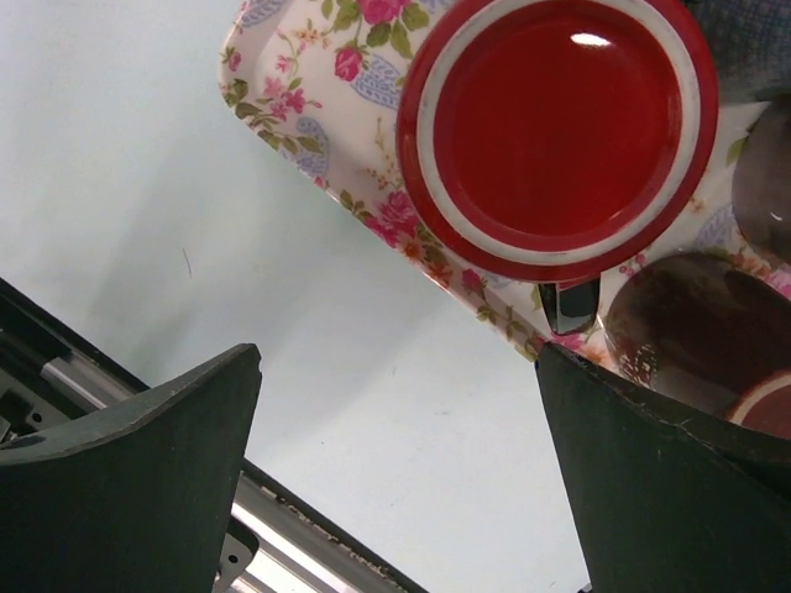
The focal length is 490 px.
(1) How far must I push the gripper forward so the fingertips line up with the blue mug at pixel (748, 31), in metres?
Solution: 0.063 metres
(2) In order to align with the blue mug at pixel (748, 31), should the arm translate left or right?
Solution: right
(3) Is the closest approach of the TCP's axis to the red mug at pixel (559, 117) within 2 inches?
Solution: no
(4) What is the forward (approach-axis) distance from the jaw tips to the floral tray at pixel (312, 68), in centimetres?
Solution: 12.7 centimetres
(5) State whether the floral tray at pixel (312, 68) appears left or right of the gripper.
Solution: left
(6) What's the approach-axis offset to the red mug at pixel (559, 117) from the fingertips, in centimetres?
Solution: 3.4 centimetres
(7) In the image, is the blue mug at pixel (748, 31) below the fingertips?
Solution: no
